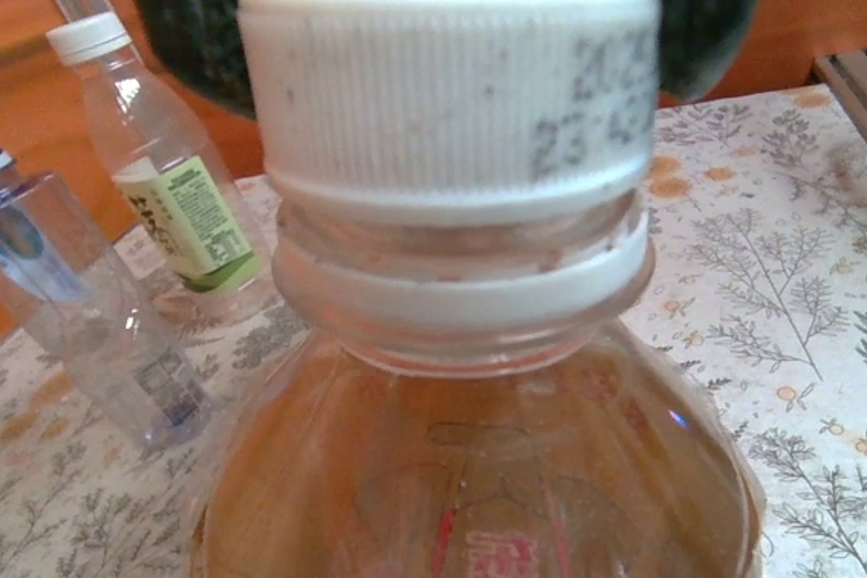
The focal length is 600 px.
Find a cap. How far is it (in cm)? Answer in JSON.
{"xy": [80, 42], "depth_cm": 33.1}
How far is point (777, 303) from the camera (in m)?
0.325
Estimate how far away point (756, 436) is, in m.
0.263
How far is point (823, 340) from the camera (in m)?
0.297
